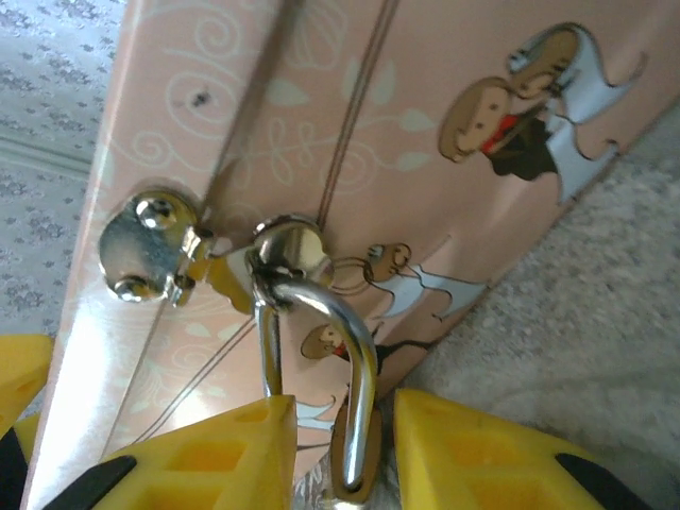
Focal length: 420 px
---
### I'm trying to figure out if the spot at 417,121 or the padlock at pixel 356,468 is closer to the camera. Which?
The spot at 417,121 sits closer.

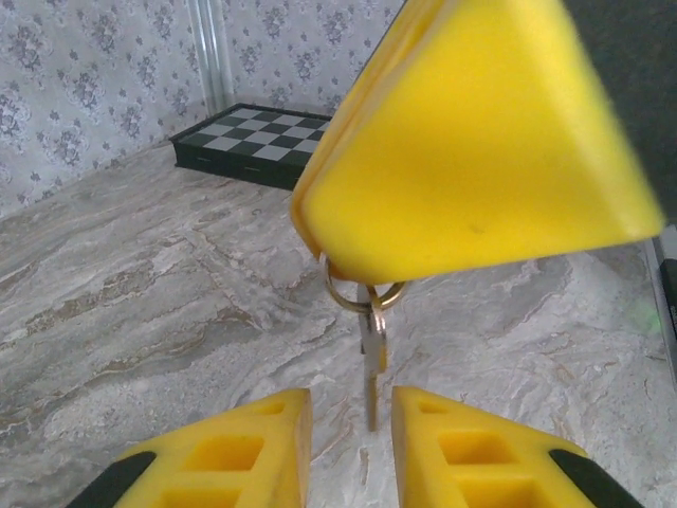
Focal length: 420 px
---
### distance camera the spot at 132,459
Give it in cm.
I'd say 6 cm.

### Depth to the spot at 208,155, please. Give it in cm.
It's about 58 cm away.

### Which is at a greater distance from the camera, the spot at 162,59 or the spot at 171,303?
I'd go with the spot at 162,59.

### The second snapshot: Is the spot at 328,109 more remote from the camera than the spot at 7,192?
Yes

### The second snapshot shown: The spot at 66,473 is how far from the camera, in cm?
26 cm or so.

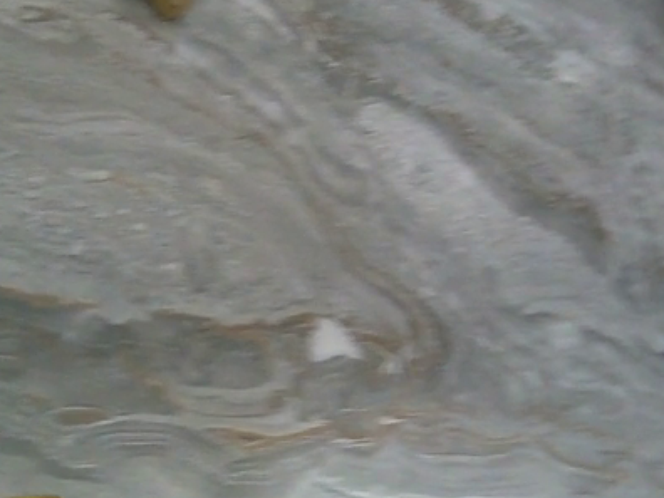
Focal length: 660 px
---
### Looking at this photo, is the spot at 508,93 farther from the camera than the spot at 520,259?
Yes

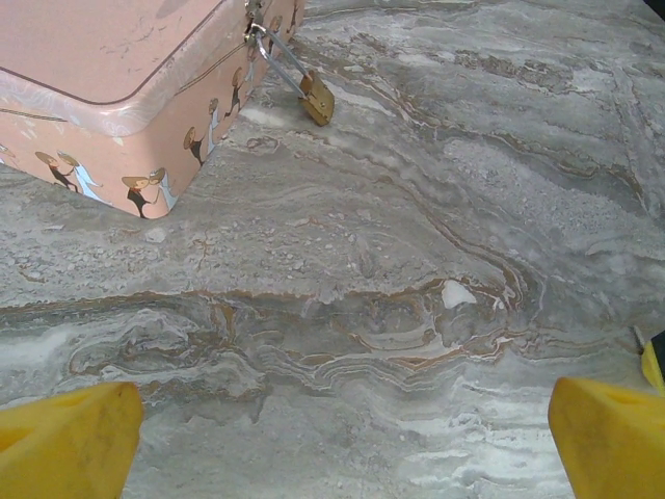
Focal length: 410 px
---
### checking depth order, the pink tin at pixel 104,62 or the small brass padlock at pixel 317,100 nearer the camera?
It looks like the pink tin is nearer.

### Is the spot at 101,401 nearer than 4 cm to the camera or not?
No

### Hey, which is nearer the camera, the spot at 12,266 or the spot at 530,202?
The closer one is the spot at 12,266.

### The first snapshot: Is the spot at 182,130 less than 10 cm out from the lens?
Yes

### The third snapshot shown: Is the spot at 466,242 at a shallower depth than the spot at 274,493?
No

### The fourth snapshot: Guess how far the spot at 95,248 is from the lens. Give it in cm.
Maybe 22 cm.

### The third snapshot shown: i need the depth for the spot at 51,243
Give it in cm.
I'd say 22 cm.

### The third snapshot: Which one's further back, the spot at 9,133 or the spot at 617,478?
The spot at 617,478 is farther.

